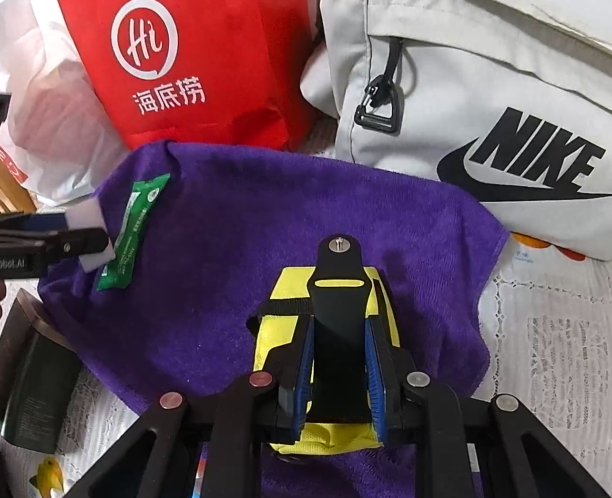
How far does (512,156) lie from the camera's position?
14.0cm

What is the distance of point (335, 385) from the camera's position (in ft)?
0.344

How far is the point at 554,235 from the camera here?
0.162 m

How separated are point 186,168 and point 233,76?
109mm

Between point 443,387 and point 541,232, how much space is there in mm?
176

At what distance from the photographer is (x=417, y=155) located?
18.0 cm

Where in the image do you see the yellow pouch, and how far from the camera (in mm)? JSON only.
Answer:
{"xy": [286, 301], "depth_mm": 162}

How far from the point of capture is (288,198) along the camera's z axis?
9.30 inches

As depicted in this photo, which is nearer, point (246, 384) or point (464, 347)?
point (246, 384)

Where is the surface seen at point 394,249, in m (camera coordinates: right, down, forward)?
(0.055, 0.000, 0.179)

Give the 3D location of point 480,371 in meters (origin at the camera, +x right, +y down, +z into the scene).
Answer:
(0.093, 0.068, 0.129)

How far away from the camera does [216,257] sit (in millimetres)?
220

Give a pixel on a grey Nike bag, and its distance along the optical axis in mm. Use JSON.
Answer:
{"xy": [500, 115], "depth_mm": 130}

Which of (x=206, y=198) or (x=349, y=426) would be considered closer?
(x=349, y=426)

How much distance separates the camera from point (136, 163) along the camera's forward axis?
279 millimetres

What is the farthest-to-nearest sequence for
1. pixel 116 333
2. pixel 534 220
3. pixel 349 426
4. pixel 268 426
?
pixel 116 333
pixel 534 220
pixel 349 426
pixel 268 426

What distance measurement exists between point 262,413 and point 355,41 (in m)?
0.212

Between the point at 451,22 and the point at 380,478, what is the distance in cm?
23.9

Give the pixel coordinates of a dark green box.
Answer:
[33, 387]

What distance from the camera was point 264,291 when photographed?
0.639 ft
